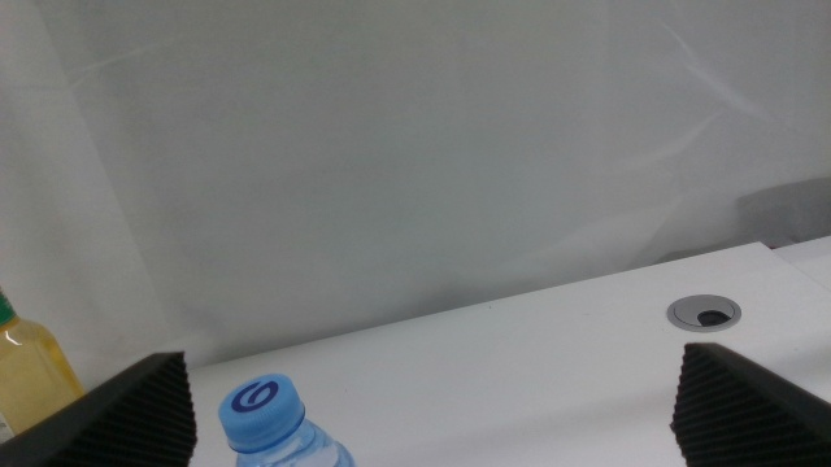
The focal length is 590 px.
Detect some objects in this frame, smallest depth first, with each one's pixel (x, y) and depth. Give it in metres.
- clear plastic water bottle: [264, 420]; 0.222 m
- yellow bottle: [37, 379]; 0.458 m

